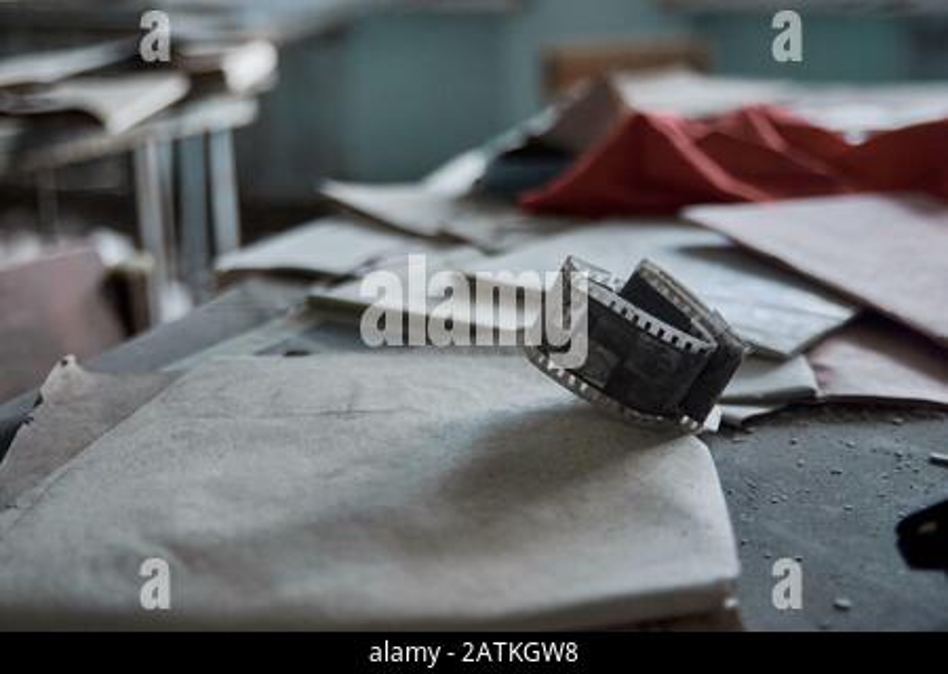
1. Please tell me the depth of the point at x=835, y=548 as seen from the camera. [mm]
Approx. 644 millimetres
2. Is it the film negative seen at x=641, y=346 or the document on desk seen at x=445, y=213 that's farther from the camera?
The document on desk
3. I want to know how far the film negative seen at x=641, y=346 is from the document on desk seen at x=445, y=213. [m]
Approx. 0.335 metres
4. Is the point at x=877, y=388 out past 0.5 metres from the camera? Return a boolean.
True
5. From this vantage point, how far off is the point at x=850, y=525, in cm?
Approx. 65.7 centimetres
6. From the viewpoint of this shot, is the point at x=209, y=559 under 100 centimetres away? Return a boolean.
True
